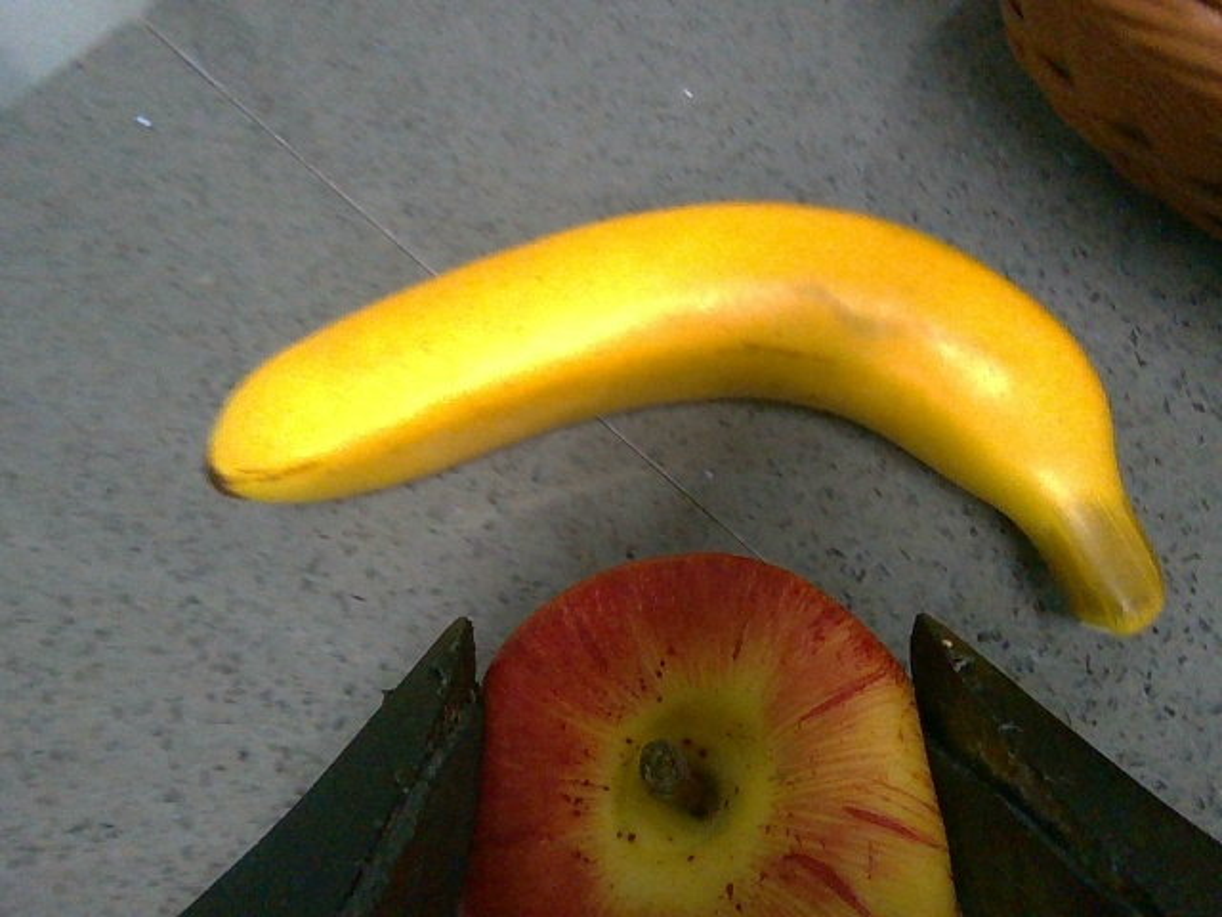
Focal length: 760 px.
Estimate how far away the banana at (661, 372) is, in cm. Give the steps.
Physical size ≈ 15.3 cm
Opposite edges: (336, 322), (1113, 442)
Size in pixels = sqrt((1113 - 336)^2 + (442 - 322)^2) = 786 px
Distance from the camera = focal length * physical size / size in pixels = 760 * 15.3 / 786 = 14.8 cm
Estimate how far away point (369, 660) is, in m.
0.167
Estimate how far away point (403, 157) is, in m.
0.228
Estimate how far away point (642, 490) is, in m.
0.174
